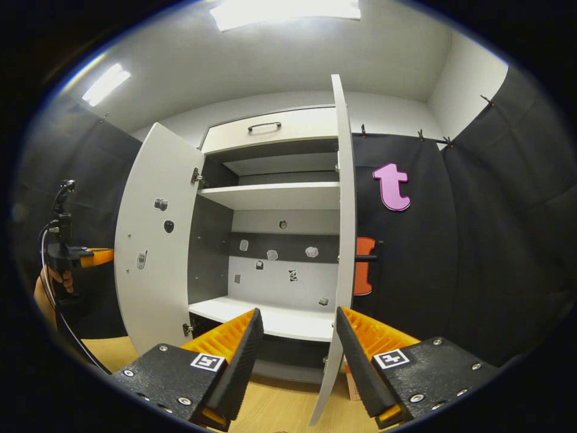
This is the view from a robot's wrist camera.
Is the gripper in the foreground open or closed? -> The gripper is open.
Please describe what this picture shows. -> A fisheye view shows a white cabinet with its doors open and mostly bare shelves, with gripper jaws in the foreground, dark curtains on either side, and another gripper device held by a hand at the left.
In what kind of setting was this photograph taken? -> An indoor room with dark curtains
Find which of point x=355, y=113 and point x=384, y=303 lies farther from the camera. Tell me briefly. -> Point x=355, y=113 is the farther one.
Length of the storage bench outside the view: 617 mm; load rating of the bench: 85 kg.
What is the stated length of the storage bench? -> 617 mm
